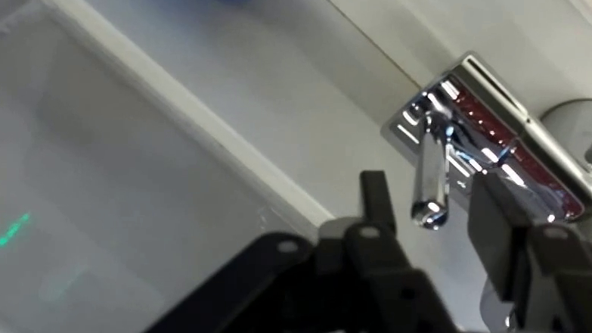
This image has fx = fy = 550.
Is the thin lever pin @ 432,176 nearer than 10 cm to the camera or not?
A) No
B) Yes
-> A
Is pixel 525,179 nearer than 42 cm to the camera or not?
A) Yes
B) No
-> A
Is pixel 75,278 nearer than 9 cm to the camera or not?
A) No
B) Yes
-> A
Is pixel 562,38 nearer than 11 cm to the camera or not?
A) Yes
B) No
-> B
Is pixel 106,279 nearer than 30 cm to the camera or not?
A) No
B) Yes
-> B
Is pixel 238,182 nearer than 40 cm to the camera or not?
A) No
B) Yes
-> B
